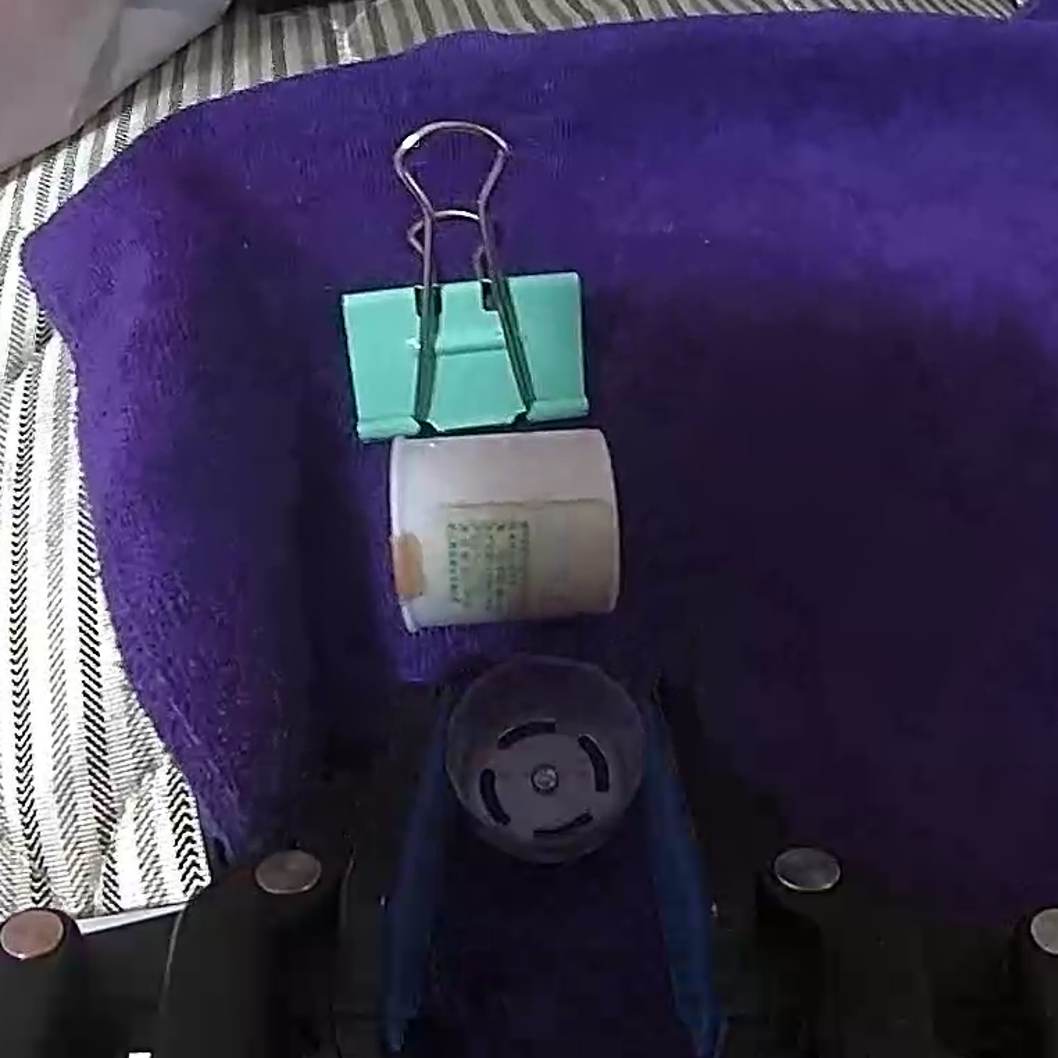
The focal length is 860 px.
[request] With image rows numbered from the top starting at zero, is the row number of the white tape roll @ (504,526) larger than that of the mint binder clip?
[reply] yes
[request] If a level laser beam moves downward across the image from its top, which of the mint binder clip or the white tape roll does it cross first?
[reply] the mint binder clip
